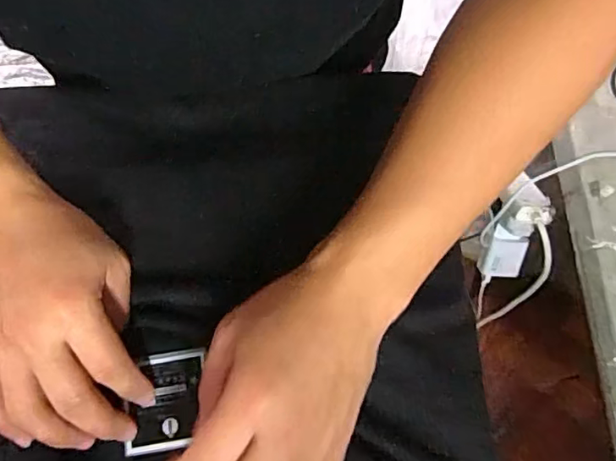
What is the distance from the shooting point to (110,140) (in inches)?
14.73

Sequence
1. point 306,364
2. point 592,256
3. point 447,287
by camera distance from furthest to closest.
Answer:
point 592,256 → point 447,287 → point 306,364

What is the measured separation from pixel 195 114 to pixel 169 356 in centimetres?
17.1

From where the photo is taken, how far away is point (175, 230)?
382 millimetres

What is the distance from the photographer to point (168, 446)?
0.328 meters

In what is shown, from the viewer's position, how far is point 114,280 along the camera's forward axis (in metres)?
0.321

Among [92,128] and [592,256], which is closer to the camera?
[92,128]

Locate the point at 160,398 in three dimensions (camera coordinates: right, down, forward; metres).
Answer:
(-0.091, 0.101, 0.335)

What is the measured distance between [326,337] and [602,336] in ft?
1.209

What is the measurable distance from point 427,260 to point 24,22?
26.4cm

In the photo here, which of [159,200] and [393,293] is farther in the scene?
[159,200]

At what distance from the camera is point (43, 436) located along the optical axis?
0.979 ft

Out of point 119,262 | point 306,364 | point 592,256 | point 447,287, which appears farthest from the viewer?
point 592,256

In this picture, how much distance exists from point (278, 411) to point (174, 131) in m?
0.217

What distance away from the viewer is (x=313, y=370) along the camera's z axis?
0.272m

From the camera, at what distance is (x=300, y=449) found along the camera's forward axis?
0.269 meters

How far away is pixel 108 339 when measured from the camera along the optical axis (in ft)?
0.960

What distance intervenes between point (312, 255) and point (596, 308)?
0.366 metres

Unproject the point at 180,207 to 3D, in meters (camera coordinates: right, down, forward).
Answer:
(-0.094, -0.017, 0.385)

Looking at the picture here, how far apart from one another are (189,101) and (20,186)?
0.454 feet

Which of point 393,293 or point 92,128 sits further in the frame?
point 92,128

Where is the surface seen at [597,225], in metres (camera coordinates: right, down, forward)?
(0.275, -0.008, 0.537)

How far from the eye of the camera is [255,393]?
26.1 cm
